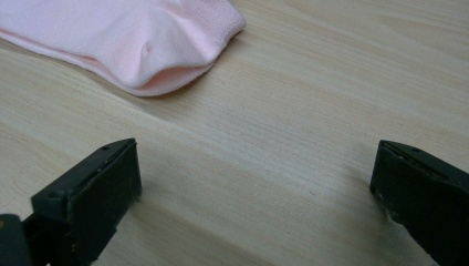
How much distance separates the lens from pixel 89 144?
0.106m

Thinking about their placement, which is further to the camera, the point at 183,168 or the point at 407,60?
the point at 407,60

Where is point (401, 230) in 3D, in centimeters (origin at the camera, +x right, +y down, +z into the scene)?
(6.3, 3.7, 9.1)

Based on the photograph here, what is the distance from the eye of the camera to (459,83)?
121 millimetres

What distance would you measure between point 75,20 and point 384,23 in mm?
184

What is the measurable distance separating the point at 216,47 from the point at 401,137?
0.099 meters

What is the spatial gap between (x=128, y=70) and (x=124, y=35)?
0.026 metres

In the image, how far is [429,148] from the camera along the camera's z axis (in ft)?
0.344

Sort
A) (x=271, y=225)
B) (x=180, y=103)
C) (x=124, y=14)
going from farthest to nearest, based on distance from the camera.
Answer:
1. (x=124, y=14)
2. (x=180, y=103)
3. (x=271, y=225)

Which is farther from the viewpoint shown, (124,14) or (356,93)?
(124,14)

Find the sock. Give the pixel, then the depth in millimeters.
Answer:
(137,38), 127 millimeters

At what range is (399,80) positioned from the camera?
12.2cm

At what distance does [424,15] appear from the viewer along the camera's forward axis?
0.474ft

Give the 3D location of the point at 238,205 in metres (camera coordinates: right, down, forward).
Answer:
(0.002, 0.029, 0.095)

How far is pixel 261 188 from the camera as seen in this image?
0.097m

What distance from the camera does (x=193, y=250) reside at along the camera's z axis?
0.087m

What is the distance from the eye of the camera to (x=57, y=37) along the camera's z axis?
136 mm

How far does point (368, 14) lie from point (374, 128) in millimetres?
81
